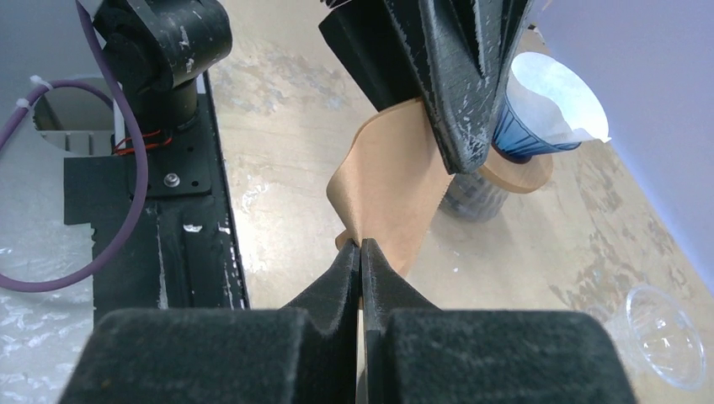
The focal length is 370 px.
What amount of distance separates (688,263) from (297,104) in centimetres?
67.8

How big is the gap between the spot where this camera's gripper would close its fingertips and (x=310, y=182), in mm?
268

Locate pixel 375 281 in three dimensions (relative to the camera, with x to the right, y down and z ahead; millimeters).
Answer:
(3, 19, 96)

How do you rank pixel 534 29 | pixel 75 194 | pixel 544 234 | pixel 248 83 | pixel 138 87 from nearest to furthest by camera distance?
pixel 138 87 → pixel 75 194 → pixel 248 83 → pixel 544 234 → pixel 534 29

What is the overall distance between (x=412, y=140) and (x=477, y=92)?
0.030 m

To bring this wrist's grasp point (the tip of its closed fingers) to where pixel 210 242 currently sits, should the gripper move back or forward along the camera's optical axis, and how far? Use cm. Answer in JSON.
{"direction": "forward", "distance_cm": 18.4}

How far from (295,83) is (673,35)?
64.9 cm

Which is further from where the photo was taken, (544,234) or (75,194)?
(544,234)

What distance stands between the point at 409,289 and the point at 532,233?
462 millimetres

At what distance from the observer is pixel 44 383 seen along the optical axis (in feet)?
0.805

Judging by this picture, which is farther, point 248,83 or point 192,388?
point 248,83

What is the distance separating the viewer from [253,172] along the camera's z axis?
0.388 meters

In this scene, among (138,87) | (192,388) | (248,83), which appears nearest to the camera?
(192,388)

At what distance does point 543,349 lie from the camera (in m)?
0.031

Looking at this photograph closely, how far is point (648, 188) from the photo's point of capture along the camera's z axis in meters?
0.665

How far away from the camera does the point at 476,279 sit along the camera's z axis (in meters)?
0.428

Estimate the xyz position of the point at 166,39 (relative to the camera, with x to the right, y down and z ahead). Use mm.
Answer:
(-140, -119, 257)

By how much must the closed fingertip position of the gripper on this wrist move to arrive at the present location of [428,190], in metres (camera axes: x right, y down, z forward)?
(0.030, -0.023, 0.010)

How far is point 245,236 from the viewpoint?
352mm

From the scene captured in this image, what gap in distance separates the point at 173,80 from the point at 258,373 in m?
0.300

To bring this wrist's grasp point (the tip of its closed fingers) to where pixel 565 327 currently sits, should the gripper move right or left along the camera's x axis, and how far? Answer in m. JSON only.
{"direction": "right", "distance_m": 0.020}

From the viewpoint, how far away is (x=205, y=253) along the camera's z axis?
328 millimetres

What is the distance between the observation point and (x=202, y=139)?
0.372m

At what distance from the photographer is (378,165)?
0.142 m

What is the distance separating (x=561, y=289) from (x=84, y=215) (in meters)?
0.526

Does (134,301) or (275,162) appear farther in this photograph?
(275,162)

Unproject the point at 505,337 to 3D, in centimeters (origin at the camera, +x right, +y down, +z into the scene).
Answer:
(1.3, 1.1, 3.2)
